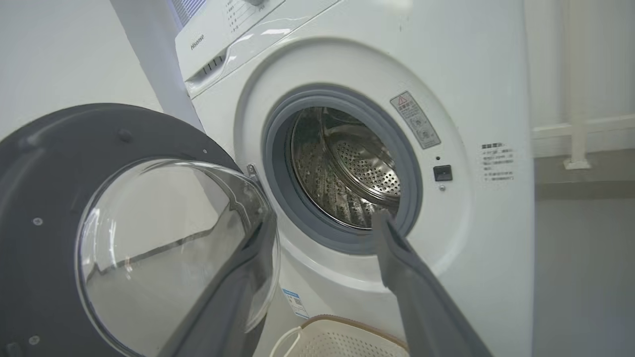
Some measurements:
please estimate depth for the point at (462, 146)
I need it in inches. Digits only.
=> 11.0
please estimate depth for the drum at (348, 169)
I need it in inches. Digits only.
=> 27.8
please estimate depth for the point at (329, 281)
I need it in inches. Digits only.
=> 21.3
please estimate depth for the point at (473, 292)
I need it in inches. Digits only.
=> 13.7
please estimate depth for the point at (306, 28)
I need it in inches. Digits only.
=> 12.3
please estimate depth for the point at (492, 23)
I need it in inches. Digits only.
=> 8.4
